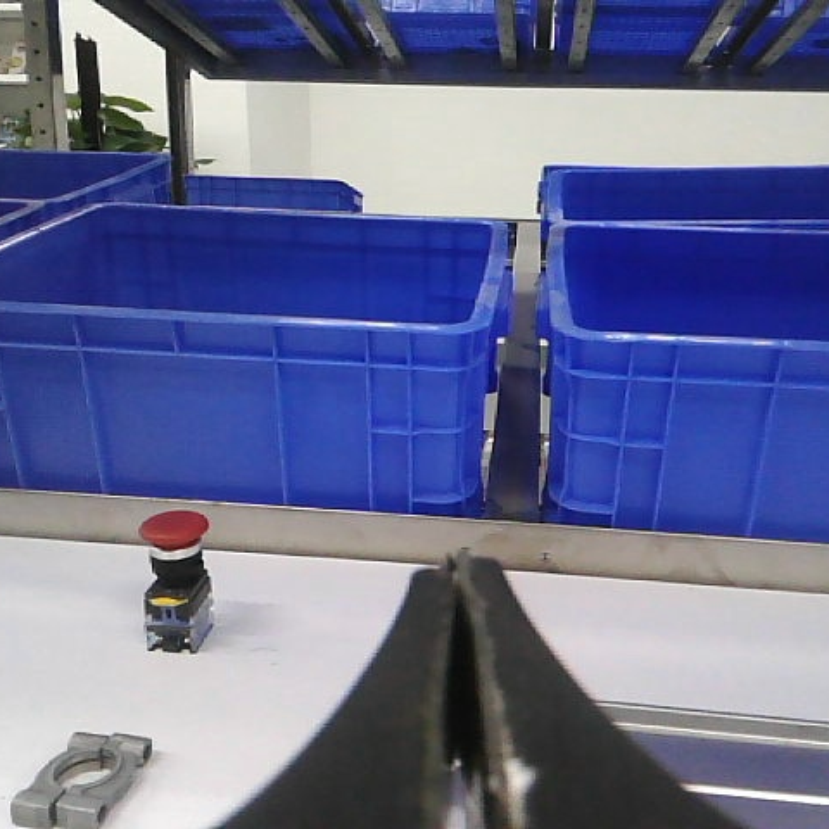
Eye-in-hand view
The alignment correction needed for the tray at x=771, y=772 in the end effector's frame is 0.15m to the right and 0.24m down.
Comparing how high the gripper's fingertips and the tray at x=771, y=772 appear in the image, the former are higher.
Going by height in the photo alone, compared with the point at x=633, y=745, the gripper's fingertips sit higher.
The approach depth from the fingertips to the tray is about 0.22m.
